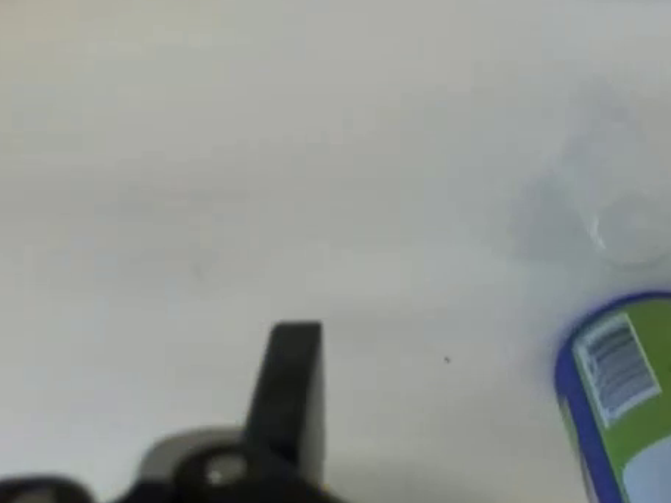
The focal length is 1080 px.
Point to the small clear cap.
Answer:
(617, 186)

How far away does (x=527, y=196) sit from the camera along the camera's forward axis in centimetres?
26.7

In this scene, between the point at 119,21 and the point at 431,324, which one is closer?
the point at 119,21

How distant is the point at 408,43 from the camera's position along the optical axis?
0.25m

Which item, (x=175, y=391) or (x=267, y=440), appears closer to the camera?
(x=267, y=440)

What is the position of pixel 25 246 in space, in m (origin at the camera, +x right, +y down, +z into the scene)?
(-0.076, -0.001, 0.274)

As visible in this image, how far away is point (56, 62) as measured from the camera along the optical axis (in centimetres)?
25.1

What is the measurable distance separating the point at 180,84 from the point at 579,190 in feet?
0.33

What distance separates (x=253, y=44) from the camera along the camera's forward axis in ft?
0.81

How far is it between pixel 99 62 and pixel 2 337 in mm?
81

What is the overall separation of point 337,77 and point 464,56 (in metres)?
0.03

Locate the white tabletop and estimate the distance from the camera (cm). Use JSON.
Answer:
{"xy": [121, 150], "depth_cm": 26.1}

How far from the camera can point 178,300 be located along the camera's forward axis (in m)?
0.28

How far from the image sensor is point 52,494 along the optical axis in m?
0.11

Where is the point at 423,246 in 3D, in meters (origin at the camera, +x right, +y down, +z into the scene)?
(0.023, -0.001, 0.274)

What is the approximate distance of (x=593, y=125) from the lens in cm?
25.8

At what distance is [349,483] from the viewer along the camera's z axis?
12.25 inches

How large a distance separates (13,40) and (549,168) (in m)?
0.13

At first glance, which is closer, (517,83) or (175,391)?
(517,83)
